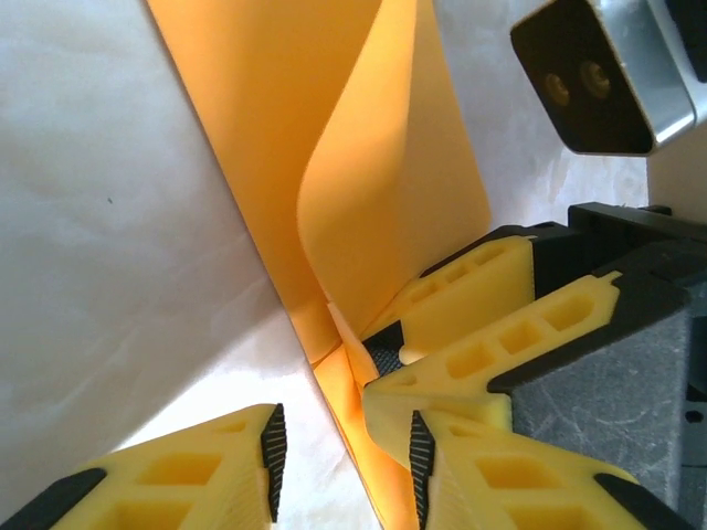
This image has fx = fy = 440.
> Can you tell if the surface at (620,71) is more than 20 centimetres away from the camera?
No.
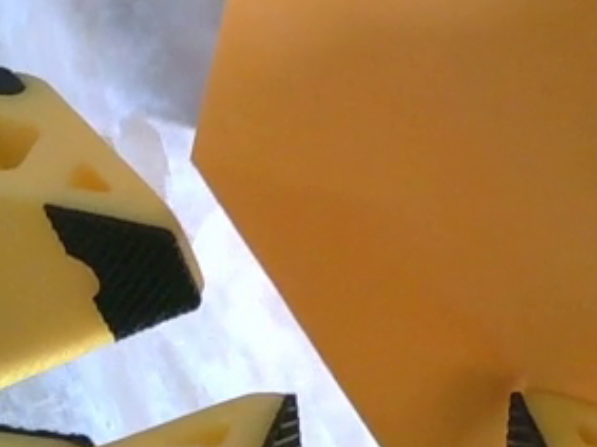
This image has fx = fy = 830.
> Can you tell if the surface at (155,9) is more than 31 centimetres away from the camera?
No.
